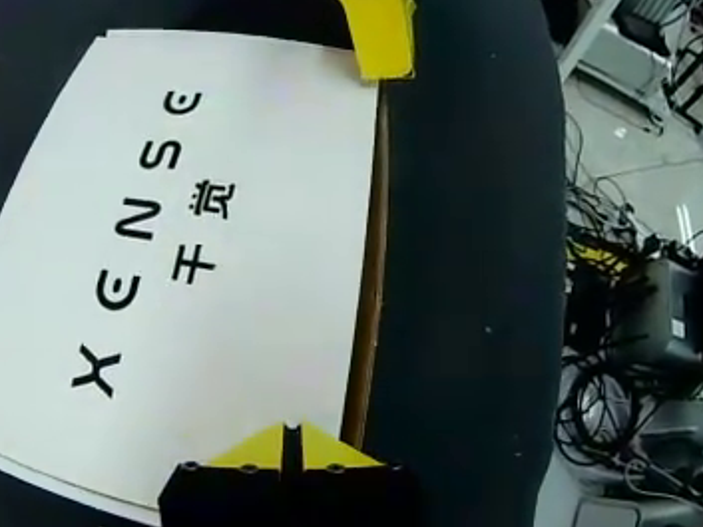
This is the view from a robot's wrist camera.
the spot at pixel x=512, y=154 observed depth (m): 0.22
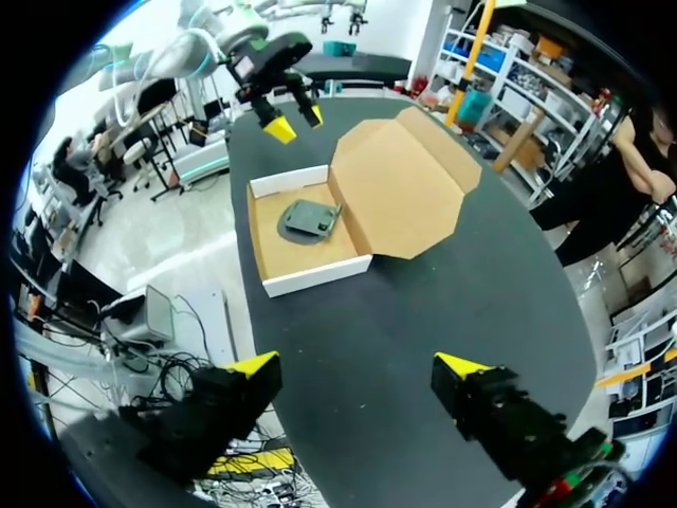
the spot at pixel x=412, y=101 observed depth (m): 2.48
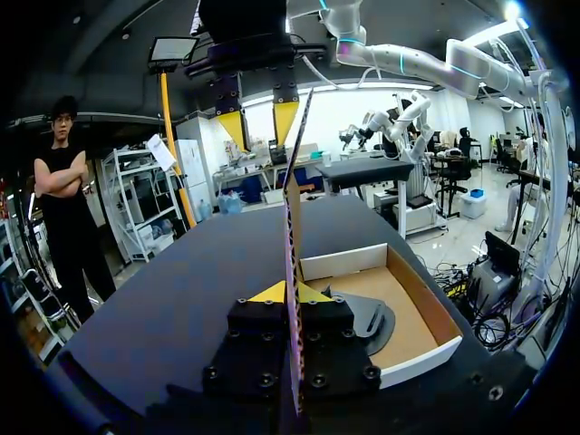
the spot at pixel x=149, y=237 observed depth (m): 2.44
